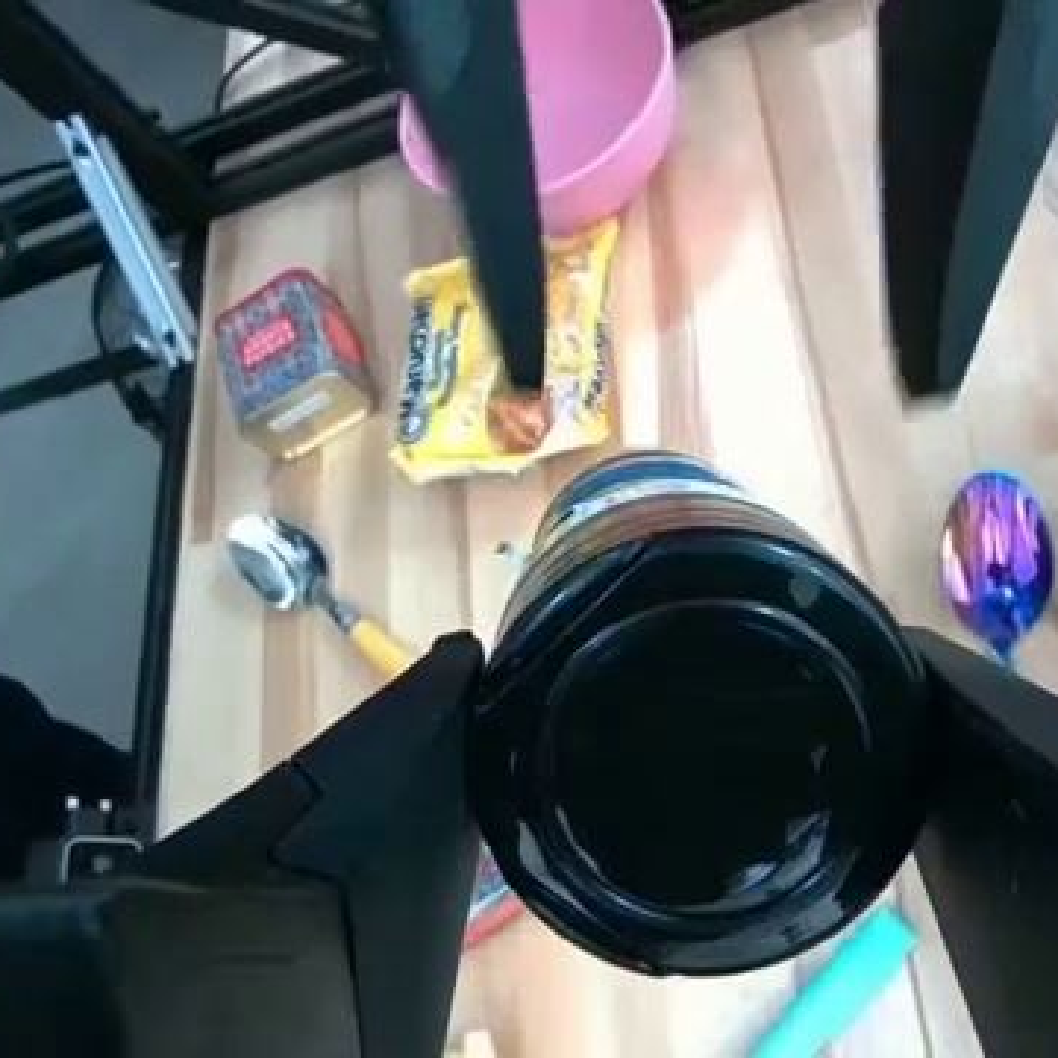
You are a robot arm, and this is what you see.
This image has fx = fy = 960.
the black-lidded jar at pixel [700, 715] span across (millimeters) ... 43
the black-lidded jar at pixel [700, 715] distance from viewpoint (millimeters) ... 87
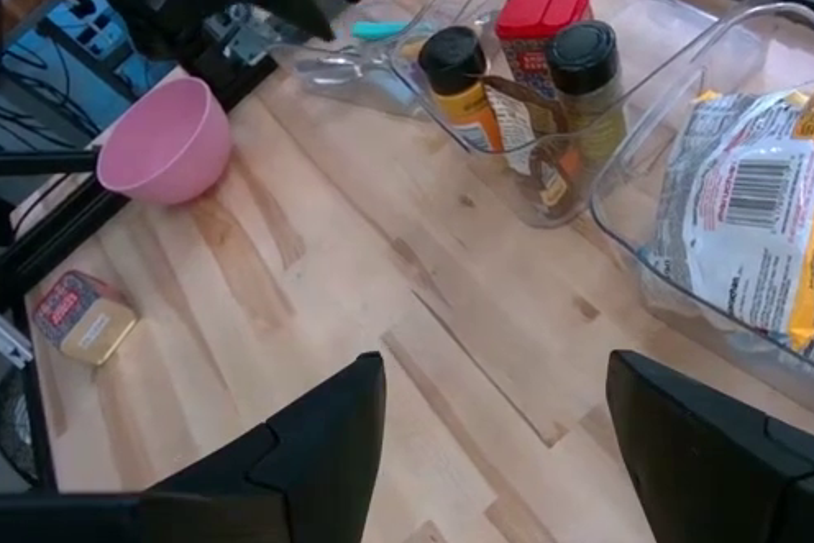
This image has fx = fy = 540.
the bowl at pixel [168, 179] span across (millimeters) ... 144
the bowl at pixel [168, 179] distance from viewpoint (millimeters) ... 527
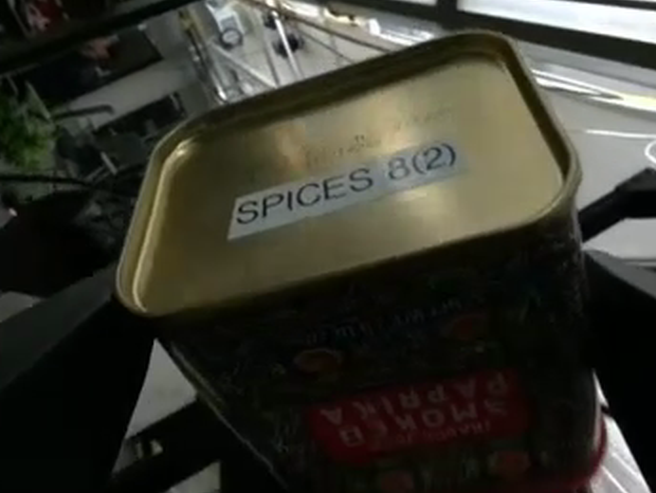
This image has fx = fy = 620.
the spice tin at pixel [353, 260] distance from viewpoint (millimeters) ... 84
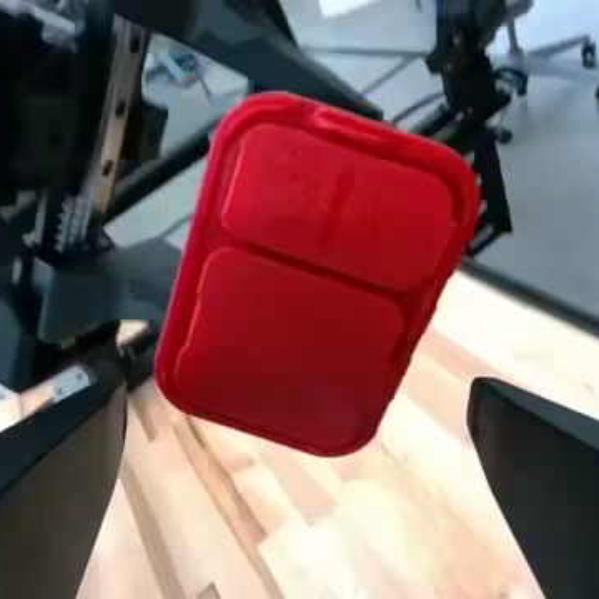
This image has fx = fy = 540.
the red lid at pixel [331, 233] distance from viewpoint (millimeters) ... 93
